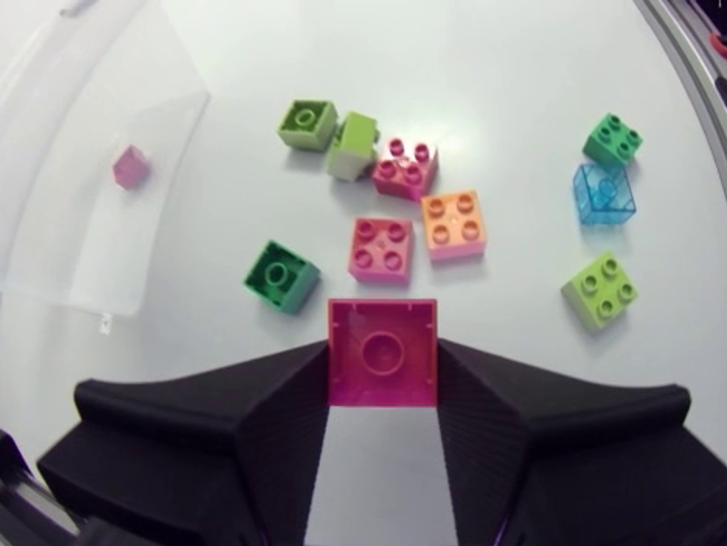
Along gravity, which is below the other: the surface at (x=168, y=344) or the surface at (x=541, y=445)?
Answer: surface at (x=168, y=344)
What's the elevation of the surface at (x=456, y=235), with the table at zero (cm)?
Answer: 1.9
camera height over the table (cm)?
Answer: 19.3
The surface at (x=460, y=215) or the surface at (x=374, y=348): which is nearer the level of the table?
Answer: surface at (x=460, y=215)
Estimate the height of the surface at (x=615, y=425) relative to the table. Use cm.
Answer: 14.6
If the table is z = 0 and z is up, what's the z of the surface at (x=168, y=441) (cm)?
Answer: 15.6
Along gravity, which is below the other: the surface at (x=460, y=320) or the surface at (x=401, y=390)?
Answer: surface at (x=460, y=320)
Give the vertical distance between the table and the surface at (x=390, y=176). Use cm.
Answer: 2.0
